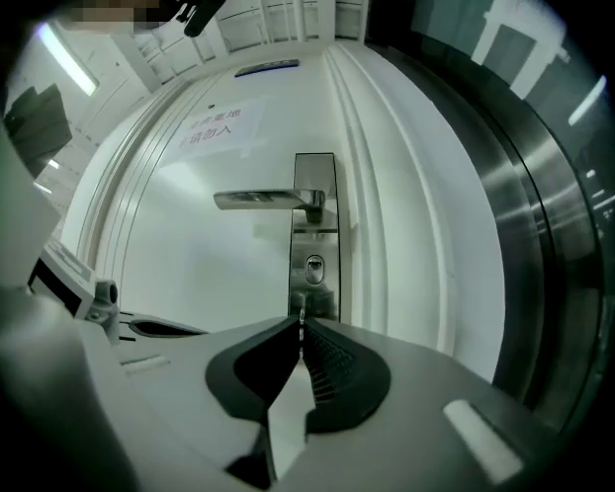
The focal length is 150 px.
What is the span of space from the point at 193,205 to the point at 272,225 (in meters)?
0.172

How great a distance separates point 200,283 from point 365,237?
252 mm

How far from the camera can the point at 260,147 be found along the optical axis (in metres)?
0.258

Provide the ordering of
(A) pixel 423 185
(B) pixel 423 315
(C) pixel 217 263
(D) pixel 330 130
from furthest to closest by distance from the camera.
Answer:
(D) pixel 330 130
(C) pixel 217 263
(A) pixel 423 185
(B) pixel 423 315

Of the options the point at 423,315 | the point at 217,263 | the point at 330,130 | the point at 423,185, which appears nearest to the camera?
the point at 423,315

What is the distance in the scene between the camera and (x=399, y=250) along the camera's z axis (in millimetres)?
156

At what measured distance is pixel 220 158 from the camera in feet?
0.855

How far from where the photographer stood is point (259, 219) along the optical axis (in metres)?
0.222

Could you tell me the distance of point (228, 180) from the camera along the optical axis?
24.4cm

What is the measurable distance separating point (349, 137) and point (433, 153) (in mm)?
147

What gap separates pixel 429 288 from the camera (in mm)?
136

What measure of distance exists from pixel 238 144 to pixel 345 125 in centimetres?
22.0

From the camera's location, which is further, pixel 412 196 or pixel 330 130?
pixel 330 130

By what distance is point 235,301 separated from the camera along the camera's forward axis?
0.196 meters

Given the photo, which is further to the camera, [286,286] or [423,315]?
[286,286]

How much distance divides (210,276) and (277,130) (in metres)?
0.310

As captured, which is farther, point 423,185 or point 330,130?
point 330,130

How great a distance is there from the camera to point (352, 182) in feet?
0.653

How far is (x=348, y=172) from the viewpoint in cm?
22.1

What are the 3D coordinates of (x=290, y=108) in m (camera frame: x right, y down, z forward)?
(-0.044, -0.339, 0.287)

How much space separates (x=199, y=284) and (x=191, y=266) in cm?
3.5

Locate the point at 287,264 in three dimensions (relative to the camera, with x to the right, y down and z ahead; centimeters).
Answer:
(-2.8, 2.5, 20.4)

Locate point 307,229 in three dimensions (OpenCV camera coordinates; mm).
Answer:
(-1, -22, 197)
